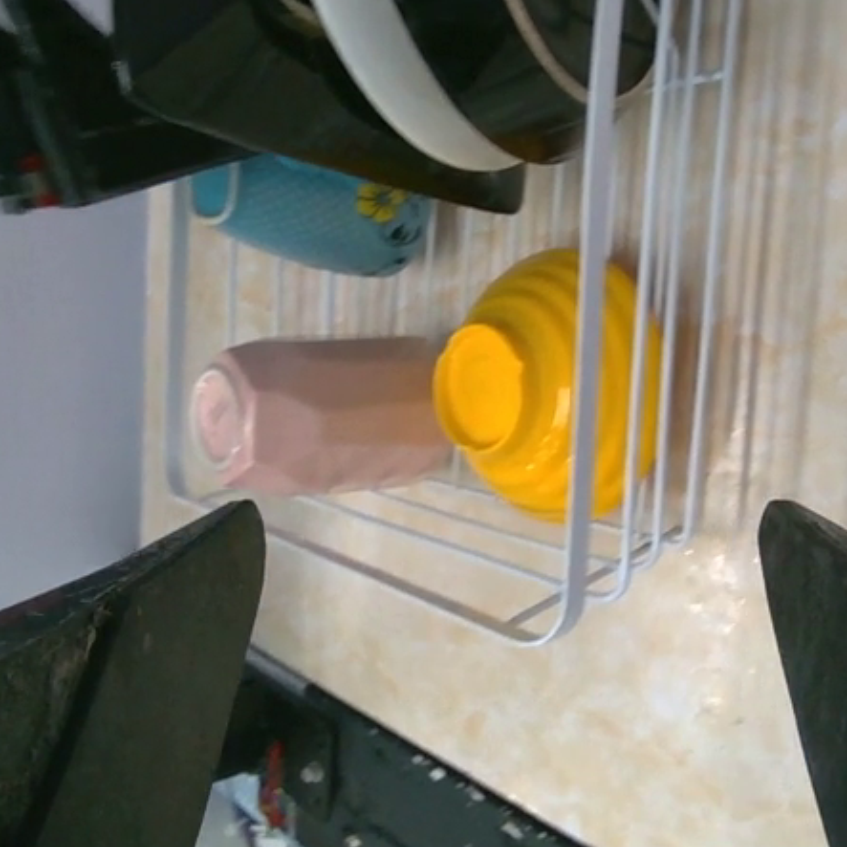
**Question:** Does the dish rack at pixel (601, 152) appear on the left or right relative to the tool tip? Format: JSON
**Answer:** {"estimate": "right"}

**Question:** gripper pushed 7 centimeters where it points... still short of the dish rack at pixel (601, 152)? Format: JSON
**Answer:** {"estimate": true}

